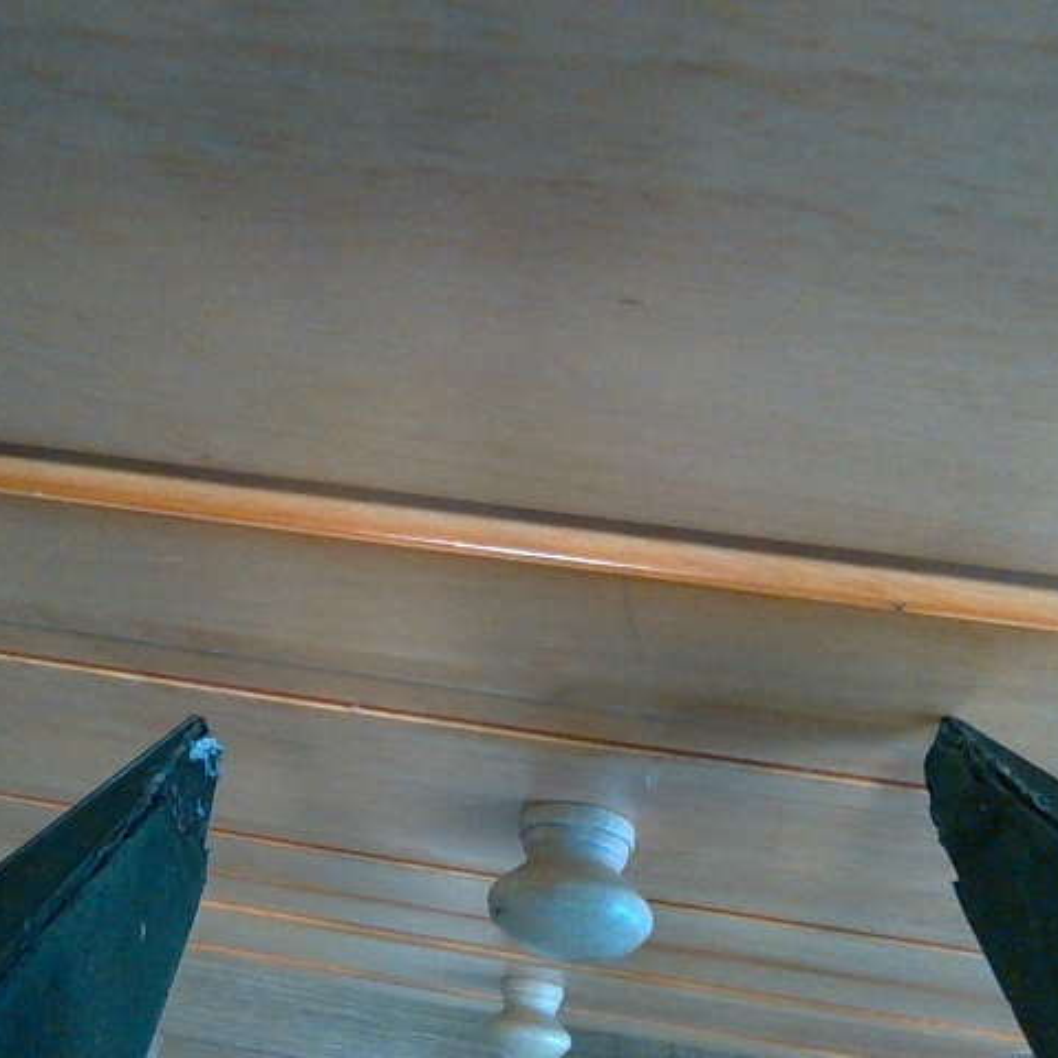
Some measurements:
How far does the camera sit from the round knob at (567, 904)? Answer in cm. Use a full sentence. In this image, the depth of the round knob at (567, 904) is roughly 12.3 cm.
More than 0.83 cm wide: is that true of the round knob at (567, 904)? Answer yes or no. yes
